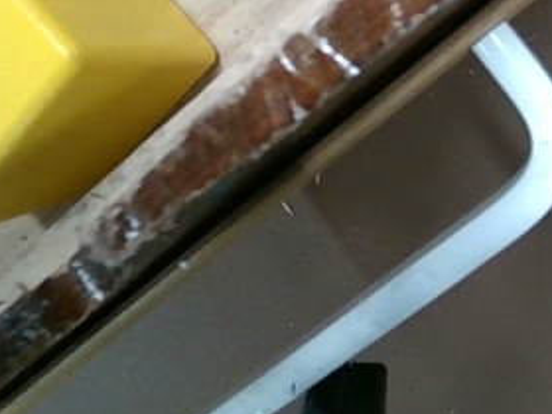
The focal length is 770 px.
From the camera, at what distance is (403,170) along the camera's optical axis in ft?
0.943

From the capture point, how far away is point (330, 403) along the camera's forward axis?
14.3 cm

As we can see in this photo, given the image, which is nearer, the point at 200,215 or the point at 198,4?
the point at 200,215

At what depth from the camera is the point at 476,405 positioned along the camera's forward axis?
29.4 centimetres

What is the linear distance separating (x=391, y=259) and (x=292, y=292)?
0.144 ft

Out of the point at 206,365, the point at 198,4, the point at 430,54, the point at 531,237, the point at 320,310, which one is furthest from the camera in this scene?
the point at 206,365

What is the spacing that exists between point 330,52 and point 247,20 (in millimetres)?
74

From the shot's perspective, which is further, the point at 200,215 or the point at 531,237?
the point at 531,237

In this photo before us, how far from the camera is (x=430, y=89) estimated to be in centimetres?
27.7

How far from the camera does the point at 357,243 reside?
300 millimetres

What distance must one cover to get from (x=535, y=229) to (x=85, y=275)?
0.193 meters

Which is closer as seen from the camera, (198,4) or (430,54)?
(430,54)

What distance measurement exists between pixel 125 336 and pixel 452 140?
0.167 meters

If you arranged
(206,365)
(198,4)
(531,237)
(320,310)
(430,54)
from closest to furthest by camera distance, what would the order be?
(430,54)
(198,4)
(531,237)
(320,310)
(206,365)

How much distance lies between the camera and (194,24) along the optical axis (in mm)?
175

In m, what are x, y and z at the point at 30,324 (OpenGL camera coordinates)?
(-0.037, -0.018, -0.128)

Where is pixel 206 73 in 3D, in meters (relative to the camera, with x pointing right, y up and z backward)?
(-0.015, 0.030, -0.175)

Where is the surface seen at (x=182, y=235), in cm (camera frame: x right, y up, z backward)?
(-1.4, -0.4, -12.2)

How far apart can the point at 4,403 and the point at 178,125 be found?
0.199 feet

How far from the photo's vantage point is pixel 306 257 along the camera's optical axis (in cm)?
31.0

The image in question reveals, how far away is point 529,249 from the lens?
0.275 m

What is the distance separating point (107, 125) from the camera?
0.508ft

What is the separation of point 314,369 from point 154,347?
20.8 cm
